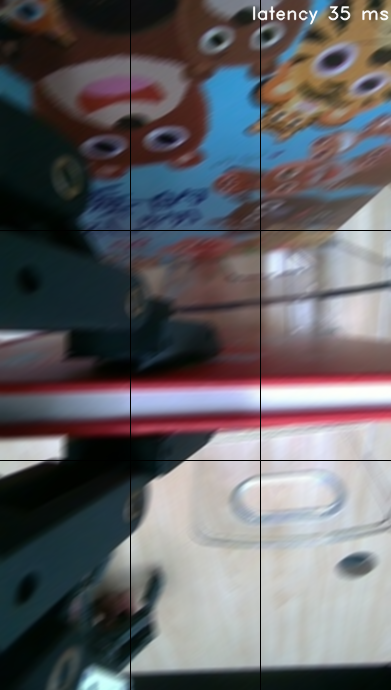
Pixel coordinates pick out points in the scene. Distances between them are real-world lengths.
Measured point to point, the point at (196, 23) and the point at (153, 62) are 12 millimetres apart.
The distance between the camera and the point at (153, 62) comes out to 75 millimetres.
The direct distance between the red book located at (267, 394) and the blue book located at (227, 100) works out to 75 millimetres.
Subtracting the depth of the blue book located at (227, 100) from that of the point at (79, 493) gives -26 millimetres.
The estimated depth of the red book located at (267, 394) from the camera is 79 millimetres.
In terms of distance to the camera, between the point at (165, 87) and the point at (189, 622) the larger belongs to the point at (189, 622).
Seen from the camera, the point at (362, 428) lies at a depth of 375 millimetres.
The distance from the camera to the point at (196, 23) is 67 millimetres.
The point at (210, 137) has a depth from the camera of 106 millimetres.
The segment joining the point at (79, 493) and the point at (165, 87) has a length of 91 millimetres.
